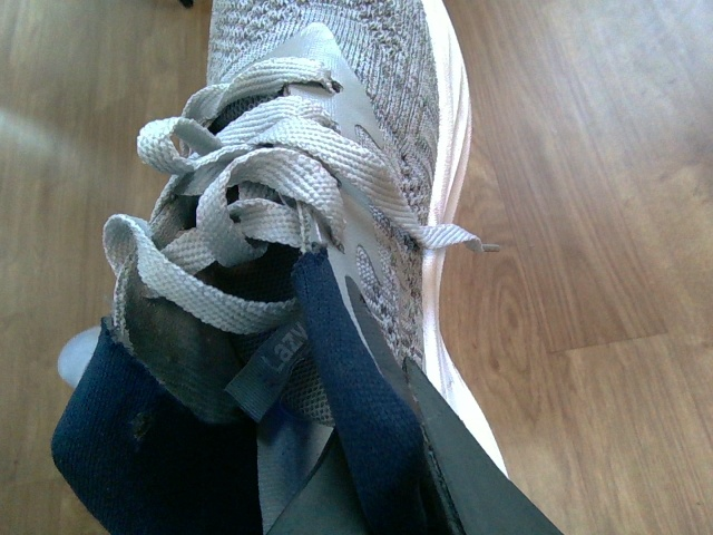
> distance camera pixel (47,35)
~1003 millimeters.
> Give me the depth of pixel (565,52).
~545 millimeters.
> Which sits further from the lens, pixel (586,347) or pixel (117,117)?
Pixel (117,117).
